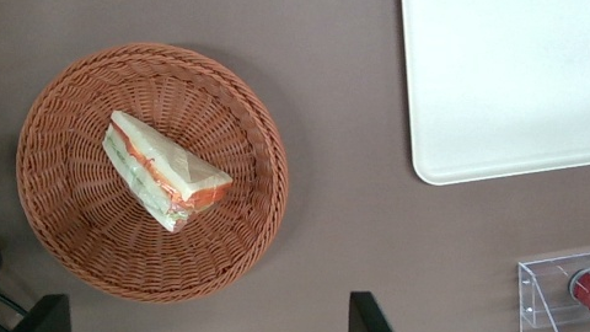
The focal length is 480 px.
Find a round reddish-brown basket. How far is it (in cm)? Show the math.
Pixel: (85, 215)
Endpoints: (17, 172), (287, 172)
Apparent span = 287 − 17 = 270 px
True span ≈ 28.8 cm
Distance from the camera = focal length × true span / apparent span = 480 × 28.8 / 270 = 51.2 cm
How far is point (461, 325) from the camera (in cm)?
62.9
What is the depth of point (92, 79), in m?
0.506
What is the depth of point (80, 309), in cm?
61.4
